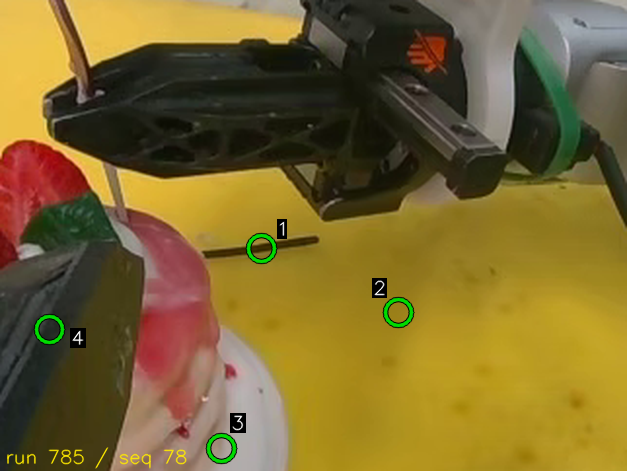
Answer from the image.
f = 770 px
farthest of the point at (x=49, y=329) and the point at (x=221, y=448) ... the point at (x=221, y=448)
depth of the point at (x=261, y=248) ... 30.1 cm
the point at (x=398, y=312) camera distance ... 27.8 cm
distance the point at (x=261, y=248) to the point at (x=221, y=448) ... 10.0 cm
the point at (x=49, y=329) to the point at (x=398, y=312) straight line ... 21.5 cm
